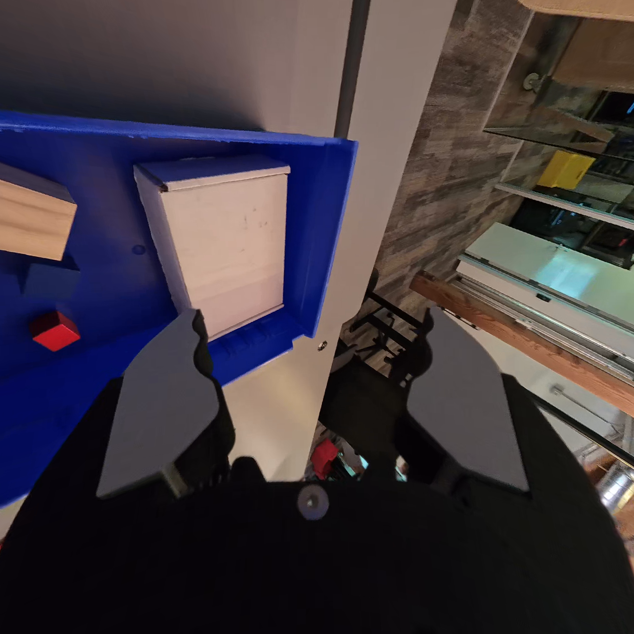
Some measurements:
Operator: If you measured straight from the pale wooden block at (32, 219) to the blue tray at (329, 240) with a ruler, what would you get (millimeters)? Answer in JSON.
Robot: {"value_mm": 204}
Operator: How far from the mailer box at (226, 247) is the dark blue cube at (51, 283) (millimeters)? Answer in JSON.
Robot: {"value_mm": 121}
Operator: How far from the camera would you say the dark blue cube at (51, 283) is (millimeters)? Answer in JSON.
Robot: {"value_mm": 184}
